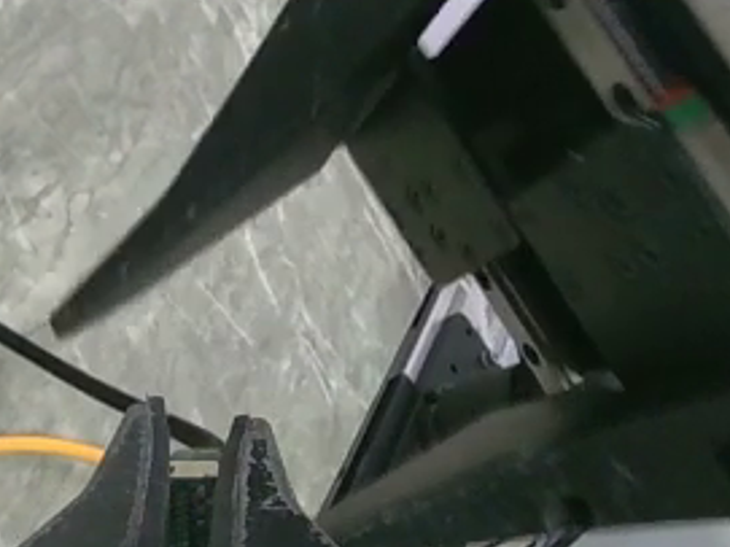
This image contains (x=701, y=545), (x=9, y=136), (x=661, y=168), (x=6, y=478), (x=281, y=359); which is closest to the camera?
(x=661, y=168)

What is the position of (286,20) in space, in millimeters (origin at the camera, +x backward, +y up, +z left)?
(-176, 42, 13)

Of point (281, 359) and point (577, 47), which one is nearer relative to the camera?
point (577, 47)

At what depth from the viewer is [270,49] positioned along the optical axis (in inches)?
7.06

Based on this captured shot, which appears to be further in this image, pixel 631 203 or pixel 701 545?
pixel 701 545

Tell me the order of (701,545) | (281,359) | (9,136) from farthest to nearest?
1. (701,545)
2. (281,359)
3. (9,136)

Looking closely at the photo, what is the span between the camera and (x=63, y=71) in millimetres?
491

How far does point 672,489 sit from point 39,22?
0.411 m

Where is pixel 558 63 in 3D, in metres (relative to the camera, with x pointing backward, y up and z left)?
(-0.173, 0.033, -0.030)

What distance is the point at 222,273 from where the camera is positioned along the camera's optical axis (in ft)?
1.730

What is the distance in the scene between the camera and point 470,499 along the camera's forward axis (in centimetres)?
18.7

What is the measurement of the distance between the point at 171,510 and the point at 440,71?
111mm

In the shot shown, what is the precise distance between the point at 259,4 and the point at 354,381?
9.74 inches

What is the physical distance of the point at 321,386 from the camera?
0.557 m

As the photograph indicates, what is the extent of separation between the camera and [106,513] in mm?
101

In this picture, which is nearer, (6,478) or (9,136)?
(6,478)

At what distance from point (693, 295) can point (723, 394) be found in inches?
0.71

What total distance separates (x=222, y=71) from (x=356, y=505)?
43.3 centimetres

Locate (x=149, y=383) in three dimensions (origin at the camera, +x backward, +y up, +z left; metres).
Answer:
(-0.457, -0.049, 0.095)

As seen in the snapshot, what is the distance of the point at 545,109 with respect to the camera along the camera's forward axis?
0.179 metres

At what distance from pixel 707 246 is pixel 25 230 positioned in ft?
1.104

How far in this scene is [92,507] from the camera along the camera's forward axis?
0.102 meters

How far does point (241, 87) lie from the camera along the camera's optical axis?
183mm
